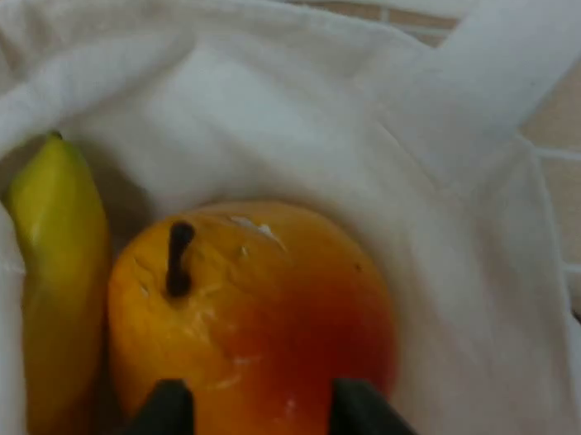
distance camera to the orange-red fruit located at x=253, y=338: 15.9 centimetres.
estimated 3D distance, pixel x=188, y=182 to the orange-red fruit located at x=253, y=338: 6.8 centimetres.
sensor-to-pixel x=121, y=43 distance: 16.9 centimetres.
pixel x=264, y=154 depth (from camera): 20.7 centimetres.
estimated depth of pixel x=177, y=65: 19.3 centimetres.
